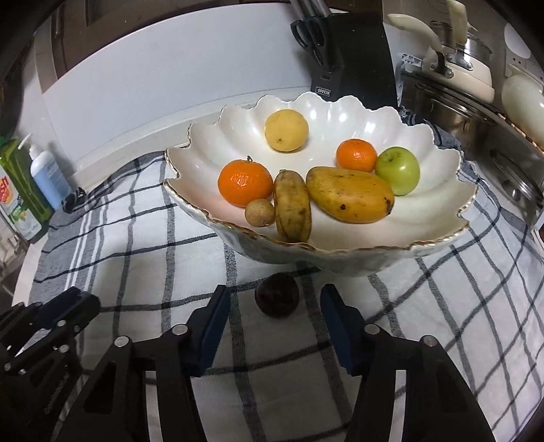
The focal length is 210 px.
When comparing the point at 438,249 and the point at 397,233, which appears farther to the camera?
the point at 397,233

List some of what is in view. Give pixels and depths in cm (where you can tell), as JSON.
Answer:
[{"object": "dark round fruit", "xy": [278, 295], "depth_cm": 12.5}, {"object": "yellow fruit", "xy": [287, 129], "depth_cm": 22.3}, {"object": "banana", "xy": [292, 206], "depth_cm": 15.2}, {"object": "small brown fruit", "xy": [259, 213], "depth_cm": 15.8}, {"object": "kettle", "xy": [468, 68]}, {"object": "black knife block", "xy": [354, 57]}]

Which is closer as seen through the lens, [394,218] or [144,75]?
[394,218]

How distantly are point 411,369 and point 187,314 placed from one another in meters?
0.14

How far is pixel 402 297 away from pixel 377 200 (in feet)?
0.25

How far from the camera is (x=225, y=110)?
232 millimetres

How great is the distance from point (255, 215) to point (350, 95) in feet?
0.80

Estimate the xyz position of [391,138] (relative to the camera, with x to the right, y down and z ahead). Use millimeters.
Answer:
(152, -124, 223)

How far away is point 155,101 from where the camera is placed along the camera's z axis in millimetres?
270

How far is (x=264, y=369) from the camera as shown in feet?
0.36

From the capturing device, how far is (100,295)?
14.7 centimetres

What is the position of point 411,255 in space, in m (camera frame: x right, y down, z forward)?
(0.072, 0.012, 0.093)

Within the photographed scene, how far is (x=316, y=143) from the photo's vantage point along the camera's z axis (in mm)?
263

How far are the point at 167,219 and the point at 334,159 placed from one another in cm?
20.9

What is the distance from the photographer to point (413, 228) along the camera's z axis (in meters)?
0.14

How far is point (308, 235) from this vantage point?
14.8 cm

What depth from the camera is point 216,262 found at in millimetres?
167

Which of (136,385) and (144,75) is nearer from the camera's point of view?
(136,385)
